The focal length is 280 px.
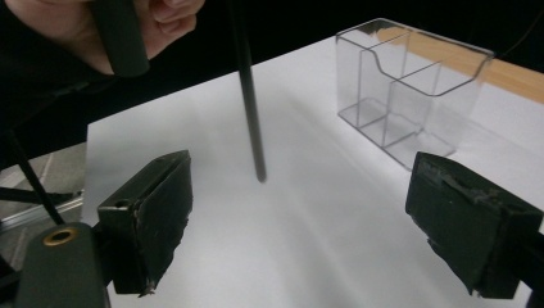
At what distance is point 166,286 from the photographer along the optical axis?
0.739 feet

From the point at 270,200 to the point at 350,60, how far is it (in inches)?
6.37

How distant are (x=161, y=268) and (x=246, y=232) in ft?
0.599

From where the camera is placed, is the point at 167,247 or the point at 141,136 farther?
the point at 141,136

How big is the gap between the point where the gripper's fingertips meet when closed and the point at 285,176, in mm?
179

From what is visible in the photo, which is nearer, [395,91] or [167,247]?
[167,247]

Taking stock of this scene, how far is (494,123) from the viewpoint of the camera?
0.295m

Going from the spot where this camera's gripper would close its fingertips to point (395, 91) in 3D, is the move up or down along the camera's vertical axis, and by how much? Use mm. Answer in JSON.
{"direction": "up", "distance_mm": 60}

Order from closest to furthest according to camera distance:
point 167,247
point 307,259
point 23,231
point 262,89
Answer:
point 167,247, point 307,259, point 262,89, point 23,231

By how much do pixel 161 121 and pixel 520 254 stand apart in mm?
418

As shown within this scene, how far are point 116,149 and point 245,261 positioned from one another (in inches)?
10.20

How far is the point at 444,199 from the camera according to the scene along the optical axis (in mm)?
76

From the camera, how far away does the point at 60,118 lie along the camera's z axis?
1129mm

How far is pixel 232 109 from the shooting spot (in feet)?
1.309

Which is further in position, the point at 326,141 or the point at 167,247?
the point at 326,141

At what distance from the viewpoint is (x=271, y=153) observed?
1.051 ft

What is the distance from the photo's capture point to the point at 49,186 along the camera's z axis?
133.1 centimetres

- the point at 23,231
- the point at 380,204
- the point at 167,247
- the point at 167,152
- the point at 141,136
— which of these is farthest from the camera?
the point at 23,231

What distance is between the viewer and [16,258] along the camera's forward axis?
3.628 ft

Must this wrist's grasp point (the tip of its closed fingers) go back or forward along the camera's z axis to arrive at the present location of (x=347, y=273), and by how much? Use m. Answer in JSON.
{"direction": "forward", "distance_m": 0.097}

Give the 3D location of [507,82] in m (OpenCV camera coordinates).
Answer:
(0.316, -0.095, 0.371)

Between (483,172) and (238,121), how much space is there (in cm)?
27.6

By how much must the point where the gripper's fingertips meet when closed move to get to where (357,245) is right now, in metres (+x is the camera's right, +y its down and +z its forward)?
(0.060, 0.068, 0.111)

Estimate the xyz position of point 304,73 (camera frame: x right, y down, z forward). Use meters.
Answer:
(0.052, -0.126, 0.440)

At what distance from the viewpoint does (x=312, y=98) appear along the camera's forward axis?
0.387 metres

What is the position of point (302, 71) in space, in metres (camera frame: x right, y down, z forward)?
(0.049, -0.133, 0.448)

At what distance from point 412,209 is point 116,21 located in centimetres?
17.8
